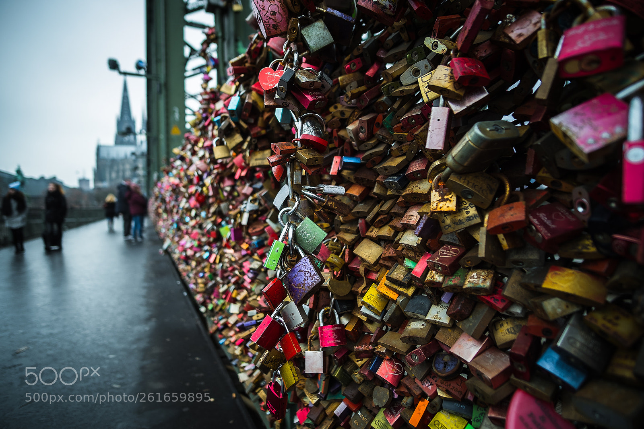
Input: camera to the red padlock at (269, 330) distance pls
Report lengths in centimeters. No need to be exact. Say it as you would aloud.
Output: Forty-four centimetres.
Input: The brown leather-colored lock at (507, 213) is how far from the camera? Report lengths in centimeters. No need to be exact. Say it as you would aloud.
Output: Thirty-four centimetres.
Input: What depth would a depth sensor at the camera report for the pink padlock at (592, 126)? Report lengths in centimeters. No need to be exact. Say it as you would aloud.
Output: Twenty-seven centimetres.
Input: Camera distance of the padlock at (481, 147)? Report lengths in centimeters. No need to be exact. Say it as you would aloud.
Output: Thirty-three centimetres.
Input: depth from camera for point (301, 238)
Report lengths in centimeters. No need to be exact. Say it as you would aloud.
Output: Forty-five centimetres.
Input: I'd like the distance from the camera to point (278, 20). Report lengths in centimeters. No need to be exact. Say it as you would aloud.
Output: Forty-seven centimetres.
